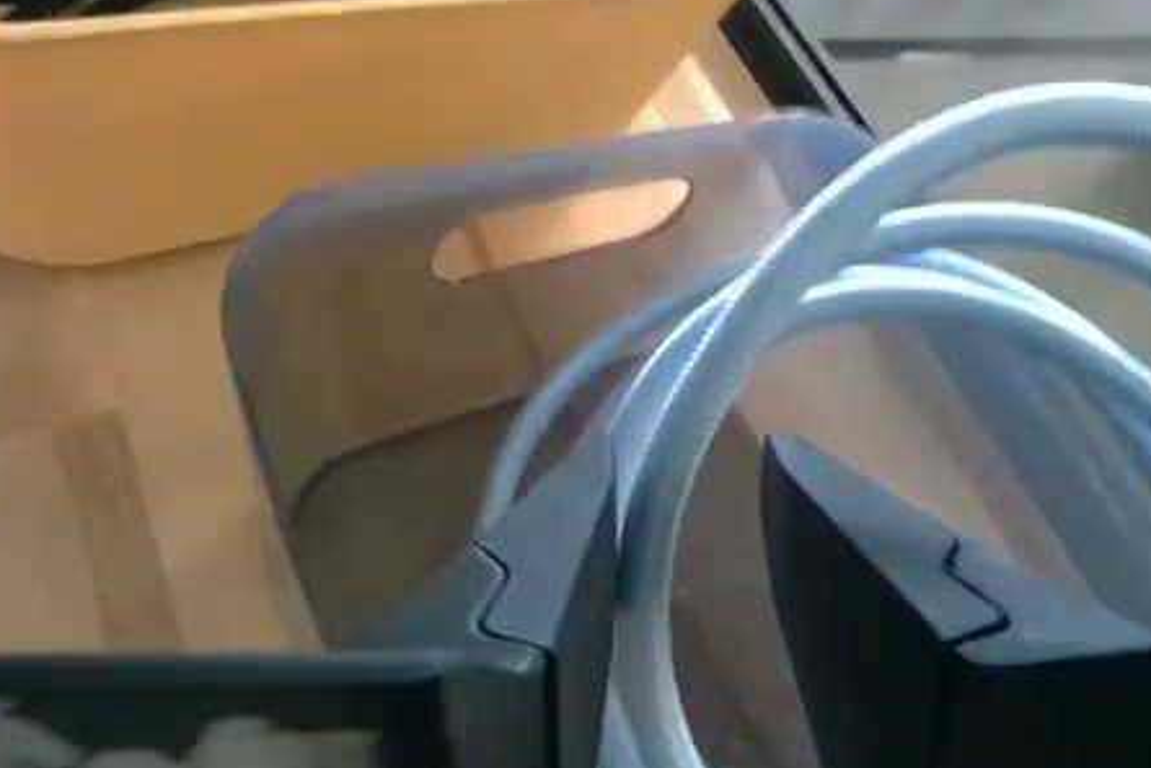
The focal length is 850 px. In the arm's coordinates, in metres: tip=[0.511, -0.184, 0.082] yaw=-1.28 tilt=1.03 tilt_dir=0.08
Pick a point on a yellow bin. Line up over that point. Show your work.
Yellow bin: pixel (296, 55)
Spot straight below the gripper: (539, 664)
Offset right in the image ≈ -0.069 m
Offset up in the image ≈ 0.082 m
Image right, in the arm's axes = (cos(yaw), sin(yaw)) = (cos(-1.28), sin(-1.28)) = (0.287, -0.958)
Image up, in the arm's axes = (-sin(yaw), cos(yaw)) = (0.958, 0.287)
Move = offset right * image right + offset up * image up = -0.069 * (0.287, -0.958) + 0.082 * (0.958, 0.287) = (0.059, 0.090) m
Goal = tip + move = (0.511, -0.184) + (0.059, 0.090) = (0.570, -0.094) m
Distance to move = sqrt(0.059^2 + 0.090^2) = 0.108 m
Lined up already (within 0.02 m)? 0.108 >= 0.02, so no
